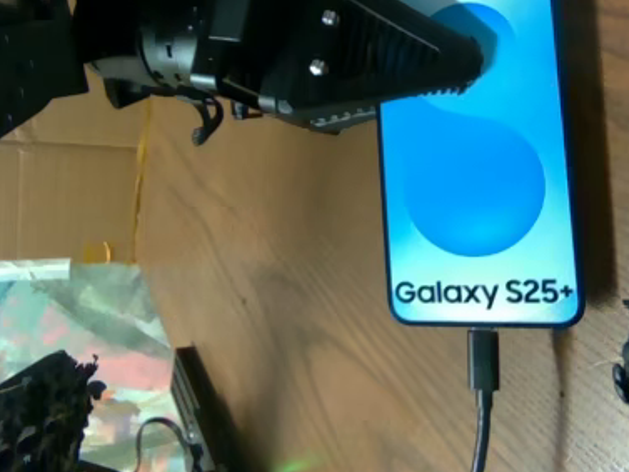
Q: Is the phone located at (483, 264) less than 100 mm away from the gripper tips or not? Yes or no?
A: No.
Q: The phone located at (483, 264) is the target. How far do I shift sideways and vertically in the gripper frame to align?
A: Right by 57 mm / down by 43 mm.
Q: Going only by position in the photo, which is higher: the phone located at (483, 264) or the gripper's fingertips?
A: The phone located at (483, 264).
